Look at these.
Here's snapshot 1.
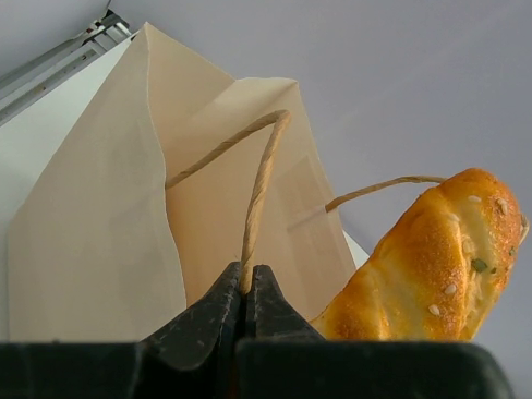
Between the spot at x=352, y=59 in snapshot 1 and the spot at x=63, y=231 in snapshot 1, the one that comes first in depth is the spot at x=63, y=231 in snapshot 1.
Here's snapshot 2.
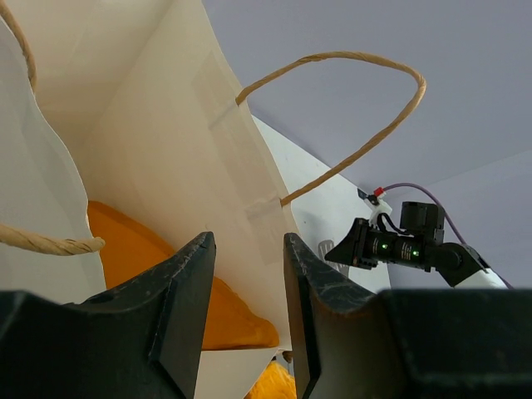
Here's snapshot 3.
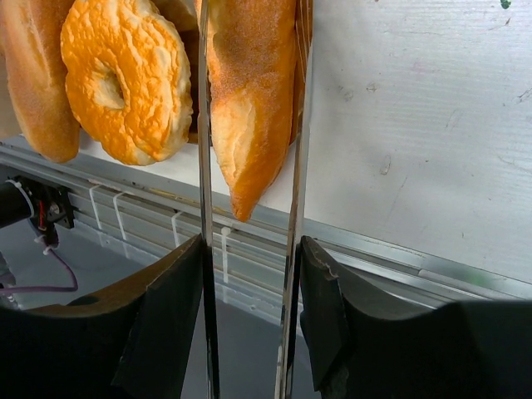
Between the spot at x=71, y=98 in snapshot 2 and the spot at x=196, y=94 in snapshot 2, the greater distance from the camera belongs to the spot at x=71, y=98 in snapshot 2.
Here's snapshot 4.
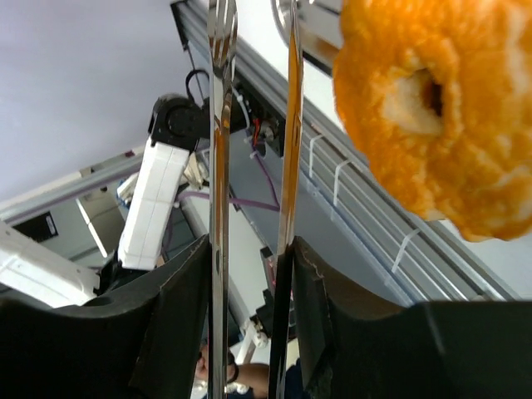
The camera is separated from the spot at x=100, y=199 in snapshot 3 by 43.1 cm.
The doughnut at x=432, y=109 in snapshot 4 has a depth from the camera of 15.5 cm.
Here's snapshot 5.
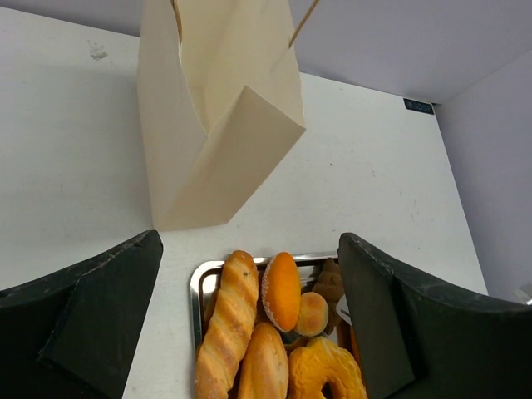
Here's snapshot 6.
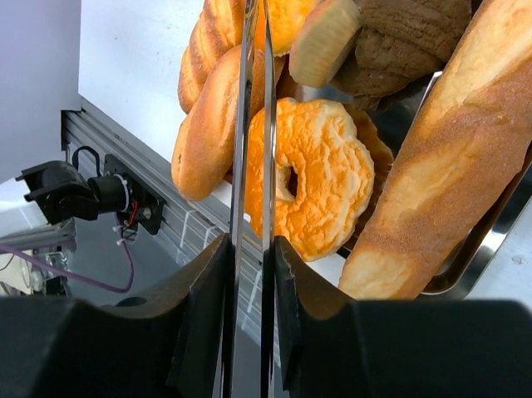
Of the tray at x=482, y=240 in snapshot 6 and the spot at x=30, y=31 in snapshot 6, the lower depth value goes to the tray at x=482, y=240 in snapshot 6.
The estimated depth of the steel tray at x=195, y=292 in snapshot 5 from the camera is 47.8 cm.
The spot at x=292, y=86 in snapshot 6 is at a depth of 30.7 cm.
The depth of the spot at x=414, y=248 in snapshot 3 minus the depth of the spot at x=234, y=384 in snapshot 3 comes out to -20.9 cm.
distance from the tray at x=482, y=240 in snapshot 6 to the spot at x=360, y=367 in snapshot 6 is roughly 23.7 cm
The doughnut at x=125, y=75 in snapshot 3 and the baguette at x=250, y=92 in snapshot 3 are 11.8 cm apart.
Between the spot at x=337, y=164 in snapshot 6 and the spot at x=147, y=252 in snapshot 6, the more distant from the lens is the spot at x=147, y=252 in snapshot 6.
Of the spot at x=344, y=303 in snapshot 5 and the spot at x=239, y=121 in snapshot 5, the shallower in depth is the spot at x=239, y=121 in snapshot 5.
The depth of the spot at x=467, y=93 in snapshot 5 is 85.4 cm.
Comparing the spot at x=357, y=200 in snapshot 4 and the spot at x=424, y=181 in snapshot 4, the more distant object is the spot at x=357, y=200 in snapshot 4.
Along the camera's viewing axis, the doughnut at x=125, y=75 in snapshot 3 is 25.2 cm out.
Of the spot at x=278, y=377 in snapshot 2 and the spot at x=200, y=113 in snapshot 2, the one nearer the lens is the spot at x=200, y=113 in snapshot 2.
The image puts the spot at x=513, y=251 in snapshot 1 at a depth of 17.4 cm.
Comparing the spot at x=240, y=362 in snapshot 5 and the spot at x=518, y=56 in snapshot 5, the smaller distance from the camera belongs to the spot at x=240, y=362 in snapshot 5.
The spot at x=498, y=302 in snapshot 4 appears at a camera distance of 3.4 cm.
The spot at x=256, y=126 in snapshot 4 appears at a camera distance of 48.7 cm.
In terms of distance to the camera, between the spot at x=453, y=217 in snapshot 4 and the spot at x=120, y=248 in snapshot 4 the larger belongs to the spot at x=120, y=248 in snapshot 4.
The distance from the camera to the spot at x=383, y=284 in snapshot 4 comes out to 35.7 cm.
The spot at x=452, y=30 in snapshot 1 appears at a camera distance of 54.5 cm.
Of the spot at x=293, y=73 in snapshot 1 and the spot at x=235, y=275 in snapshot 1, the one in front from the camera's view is the spot at x=235, y=275 in snapshot 1.
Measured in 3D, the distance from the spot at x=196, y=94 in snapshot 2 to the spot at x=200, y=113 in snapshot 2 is 1.4 cm.
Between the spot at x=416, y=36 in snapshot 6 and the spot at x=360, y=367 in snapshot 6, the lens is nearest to the spot at x=360, y=367 in snapshot 6.
